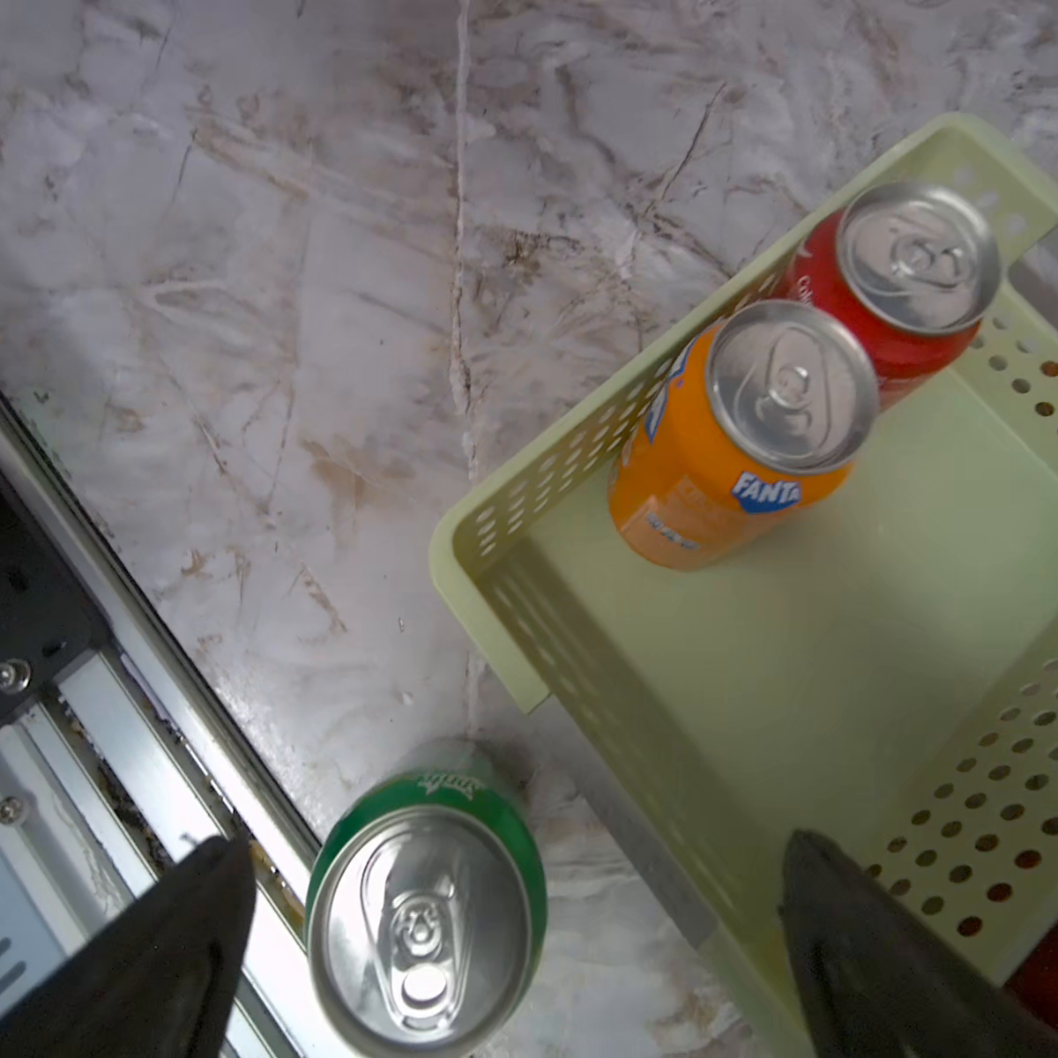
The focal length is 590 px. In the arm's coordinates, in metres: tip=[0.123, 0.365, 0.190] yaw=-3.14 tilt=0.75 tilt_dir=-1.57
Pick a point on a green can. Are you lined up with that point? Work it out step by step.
Green can: at (428, 894)
Where the gripper would land if lowered straight down: (518, 770)
Offset right in the picture ~ -0.026 m
Offset up in the picture ~ -0.023 m
Picture right, in the arm's axes = (cos(yaw), sin(yaw)) = (cos(-3.14), sin(-3.14)) = (-1.000, -0.002)
Picture up, in the arm's axes = (-sin(yaw), cos(yaw)) = (0.002, -1.000)
Move = offset right * picture right + offset up * picture up = -0.026 * (-1.000, -0.002) + (-0.023) * (0.002, -1.000) = (0.026, 0.023) m
Target = tip + move = (0.123, 0.365) + (0.026, 0.023) = (0.149, 0.388) m
Distance to move = sqrt(0.026**2 + 0.023**2) = 0.035 m
Lined up (within 0.02 m)? 0.035 >= 0.02, so no
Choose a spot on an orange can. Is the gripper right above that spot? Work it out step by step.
Orange can: at (763, 409)
Where the gripper would land if lowered straight down: (518, 770)
Offset right in the picture ~ 0.071 m
Offset up in the picture ~ 0.105 m
Picture right, in the arm's axes = (cos(yaw), sin(yaw)) = (cos(-3.14), sin(-3.14)) = (-1.000, -0.002)
Picture up, in the arm's axes = (-sin(yaw), cos(yaw)) = (0.002, -1.000)
Move = offset right * picture right + offset up * picture up = 0.071 * (-1.000, -0.002) + 0.105 * (0.002, -1.000) = (-0.071, -0.105) m
Target = tip + move = (0.123, 0.365) + (-0.071, -0.105) = (0.052, 0.260) m
Distance to move = sqrt((-0.071)**2 + (-0.105)**2) = 0.127 m
Lined up (within 0.02 m)? 0.127 >= 0.02, so no
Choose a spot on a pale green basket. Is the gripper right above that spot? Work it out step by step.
Pale green basket: at (939, 677)
Where the gripper would land if lowered straight down: (518, 770)
Offset right in the picture ~ 0.196 m
Offset up in the picture ~ 0.041 m
Picture right, in the arm's axes = (cos(yaw), sin(yaw)) = (cos(-3.14), sin(-3.14)) = (-1.000, -0.002)
Picture up, in the arm's axes = (-sin(yaw), cos(yaw)) = (0.002, -1.000)
Move = offset right * picture right + offset up * picture up = 0.196 * (-1.000, -0.002) + 0.041 * (0.002, -1.000) = (-0.196, -0.041) m
Target = tip + move = (0.123, 0.365) + (-0.196, -0.041) = (-0.073, 0.324) m
Distance to move = sqrt((-0.196)**2 + (-0.041)**2) = 0.200 m
Lined up (within 0.02 m)? 0.200 >= 0.02, so no
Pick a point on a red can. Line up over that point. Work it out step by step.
Red can: at (897, 262)
Where the gripper would land if lowered straight down: (518, 770)
Offset right in the picture ~ 0.121 m
Offset up in the picture ~ 0.156 m
Picture right, in the arm's axes = (cos(yaw), sin(yaw)) = (cos(-3.14), sin(-3.14)) = (-1.000, -0.002)
Picture up, in the arm's axes = (-sin(yaw), cos(yaw)) = (0.002, -1.000)
Move = offset right * picture right + offset up * picture up = 0.121 * (-1.000, -0.002) + 0.156 * (0.002, -1.000) = (-0.121, -0.156) m
Target = tip + move = (0.123, 0.365) + (-0.121, -0.156) = (0.002, 0.209) m
Distance to move = sqrt((-0.121)**2 + (-0.156)**2) = 0.197 m
Lined up already (within 0.02 m)? 0.197 >= 0.02, so no
